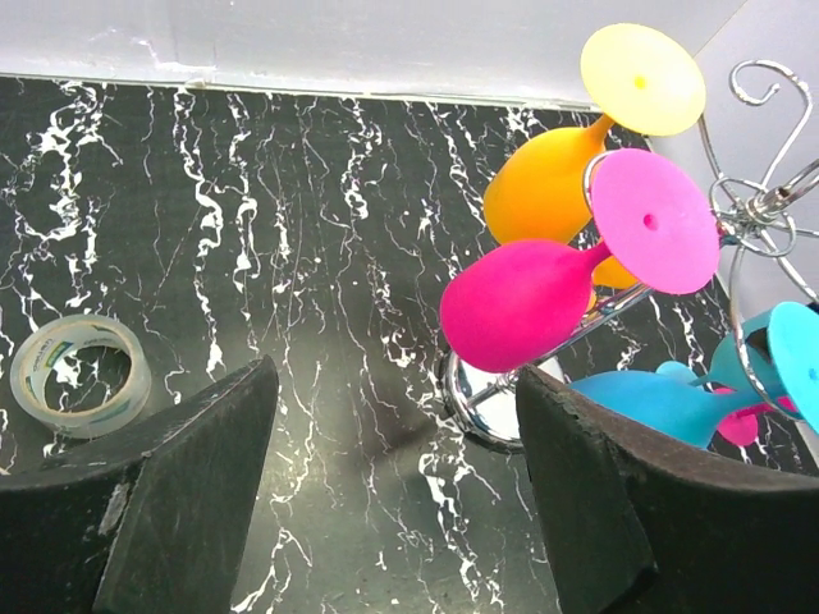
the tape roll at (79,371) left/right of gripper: left
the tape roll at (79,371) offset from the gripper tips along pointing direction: 15.8 centimetres
